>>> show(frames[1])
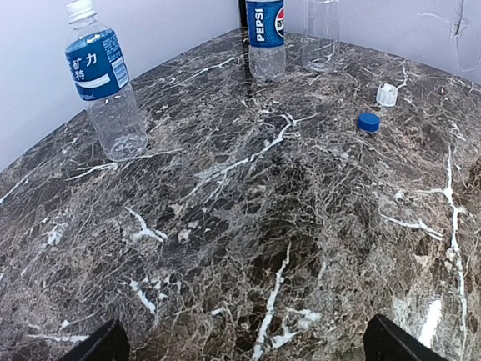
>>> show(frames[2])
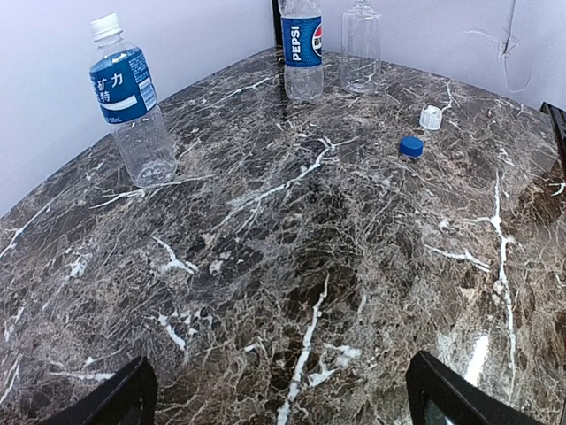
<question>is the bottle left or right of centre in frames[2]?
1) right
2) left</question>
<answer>2</answer>
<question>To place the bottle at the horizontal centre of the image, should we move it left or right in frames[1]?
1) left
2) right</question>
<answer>2</answer>
